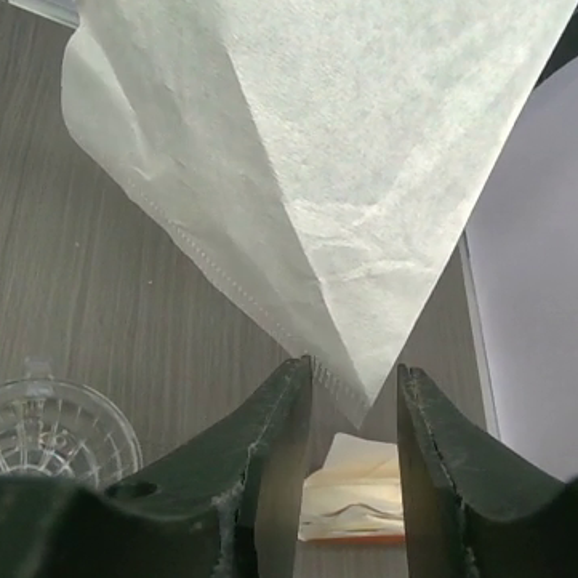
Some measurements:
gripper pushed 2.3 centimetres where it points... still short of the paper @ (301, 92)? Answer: Yes.
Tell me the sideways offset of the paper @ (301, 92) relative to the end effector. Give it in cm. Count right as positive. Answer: -1.0
